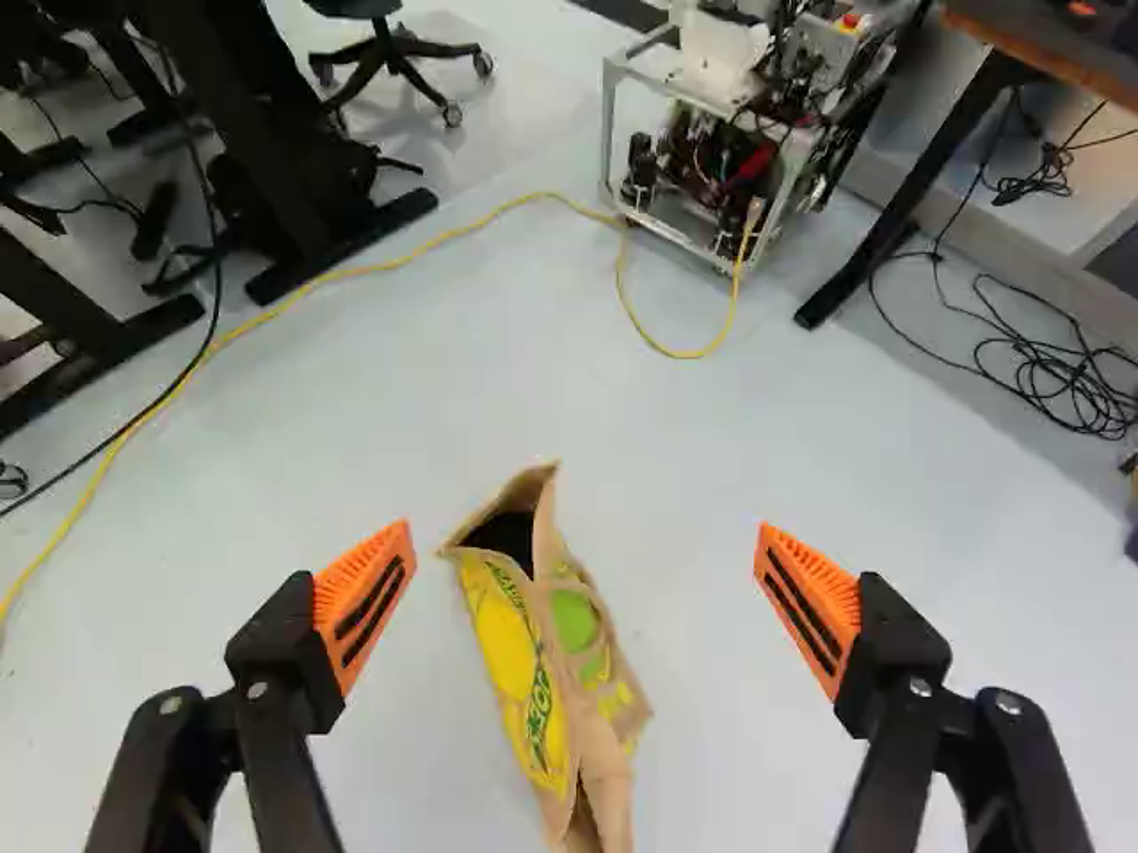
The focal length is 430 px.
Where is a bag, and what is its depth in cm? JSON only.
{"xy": [571, 697], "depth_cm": 49.1}
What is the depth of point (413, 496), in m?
0.888
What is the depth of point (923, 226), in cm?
123.3
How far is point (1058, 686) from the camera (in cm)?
75.0
